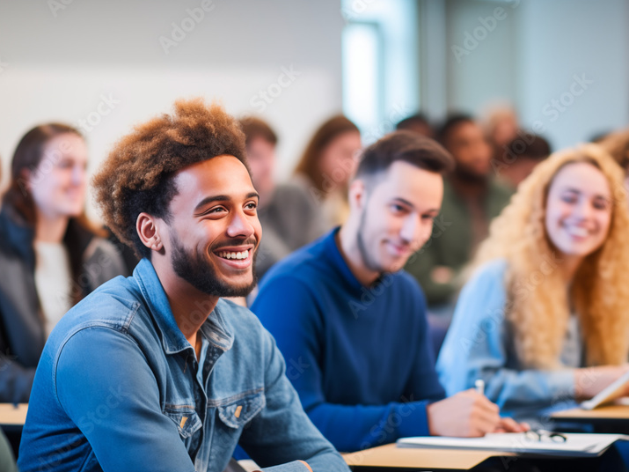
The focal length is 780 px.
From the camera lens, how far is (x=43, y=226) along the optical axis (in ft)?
9.84

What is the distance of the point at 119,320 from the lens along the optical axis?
1.47 meters

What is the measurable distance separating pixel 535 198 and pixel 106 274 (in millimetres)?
1665

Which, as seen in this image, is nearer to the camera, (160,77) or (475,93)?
(160,77)

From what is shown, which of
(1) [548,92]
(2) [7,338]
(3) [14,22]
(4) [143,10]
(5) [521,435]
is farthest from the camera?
(1) [548,92]

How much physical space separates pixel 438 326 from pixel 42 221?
62.5 inches

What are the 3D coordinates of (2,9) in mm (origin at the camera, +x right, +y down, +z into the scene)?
(-1625, -1179, 4053)

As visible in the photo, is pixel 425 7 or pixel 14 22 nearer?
pixel 14 22

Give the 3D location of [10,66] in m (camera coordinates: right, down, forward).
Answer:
(-1.61, -0.90, 4.13)

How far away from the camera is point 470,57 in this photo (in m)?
7.96

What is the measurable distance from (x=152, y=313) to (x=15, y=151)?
1.68 metres

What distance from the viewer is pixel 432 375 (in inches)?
97.8

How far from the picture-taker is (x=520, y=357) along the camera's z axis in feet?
9.12

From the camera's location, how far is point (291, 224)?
4.74 meters

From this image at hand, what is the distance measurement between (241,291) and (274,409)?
12.9 inches

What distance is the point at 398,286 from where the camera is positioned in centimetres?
251

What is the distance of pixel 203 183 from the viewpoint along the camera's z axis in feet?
5.28

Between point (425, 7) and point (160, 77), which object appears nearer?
point (160, 77)

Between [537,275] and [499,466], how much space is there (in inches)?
39.5

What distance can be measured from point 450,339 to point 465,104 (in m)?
5.44

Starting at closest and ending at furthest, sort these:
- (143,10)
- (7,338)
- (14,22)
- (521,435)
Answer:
(521,435)
(7,338)
(14,22)
(143,10)

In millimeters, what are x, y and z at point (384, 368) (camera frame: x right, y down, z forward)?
(212, 399, 2368)

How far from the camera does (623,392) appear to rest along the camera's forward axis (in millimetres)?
2564
